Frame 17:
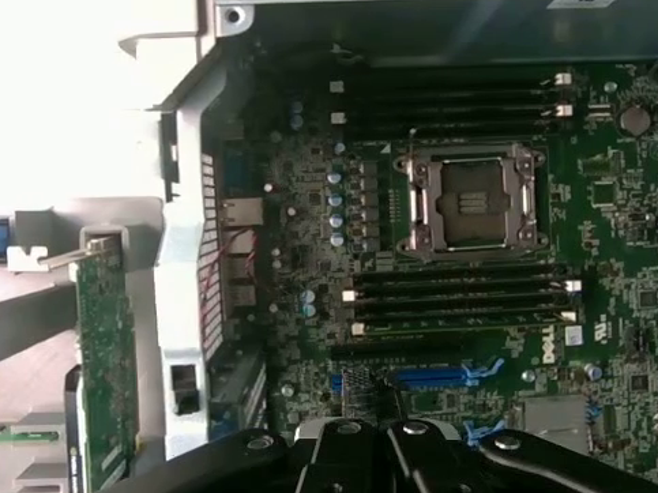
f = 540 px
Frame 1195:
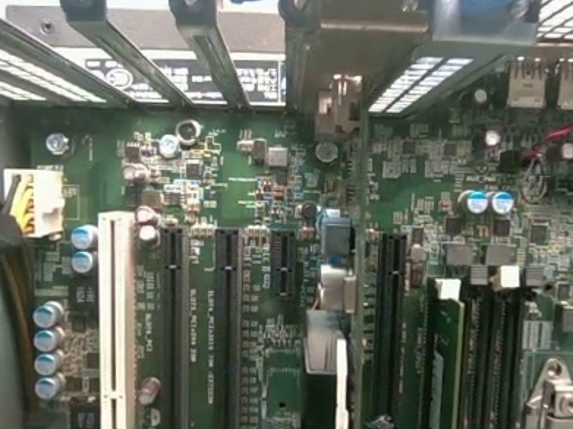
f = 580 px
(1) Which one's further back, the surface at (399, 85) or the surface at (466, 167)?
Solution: surface at (466, 167)
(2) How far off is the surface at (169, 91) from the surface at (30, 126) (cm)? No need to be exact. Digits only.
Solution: 6
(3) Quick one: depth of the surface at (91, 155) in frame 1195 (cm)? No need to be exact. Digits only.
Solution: 22
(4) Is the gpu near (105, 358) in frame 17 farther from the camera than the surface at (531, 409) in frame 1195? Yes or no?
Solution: yes
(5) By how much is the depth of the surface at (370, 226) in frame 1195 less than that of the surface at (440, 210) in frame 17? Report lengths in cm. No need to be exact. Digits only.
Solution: 14
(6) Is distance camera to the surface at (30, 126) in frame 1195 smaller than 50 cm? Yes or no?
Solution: yes
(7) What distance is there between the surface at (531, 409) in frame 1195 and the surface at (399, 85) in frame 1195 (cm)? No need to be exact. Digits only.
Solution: 14
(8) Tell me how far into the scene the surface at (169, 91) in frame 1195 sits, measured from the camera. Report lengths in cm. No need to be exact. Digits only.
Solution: 19
